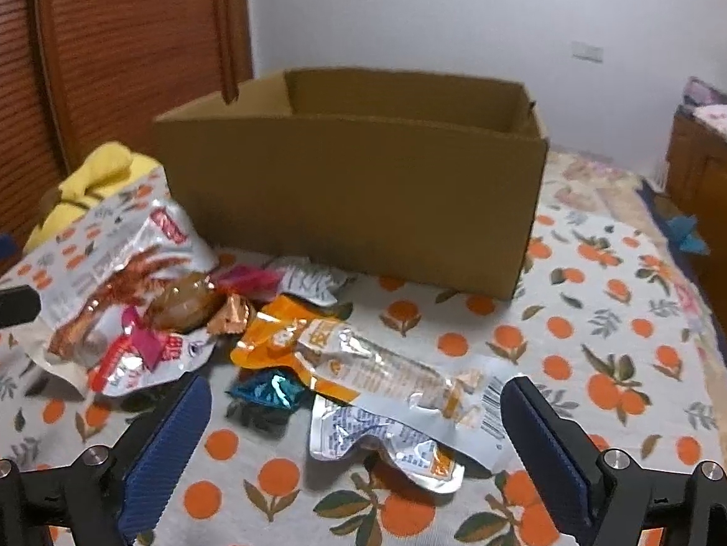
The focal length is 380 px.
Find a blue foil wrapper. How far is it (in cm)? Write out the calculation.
Location: (270, 386)
Edge pixels: (267, 406), (275, 368)
Size in pixels = √((275 - 267)² + (406 - 368)²) = 39 px
Actual size ≈ 2.0 cm
Depth = focal length · actual size / size in pixels = 380 · 2.0 / 39 = 19.5 cm
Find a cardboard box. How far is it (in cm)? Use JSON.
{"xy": [381, 172], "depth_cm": 24.0}
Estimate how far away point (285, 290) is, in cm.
26.3
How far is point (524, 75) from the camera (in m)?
1.70
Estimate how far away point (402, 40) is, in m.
1.81
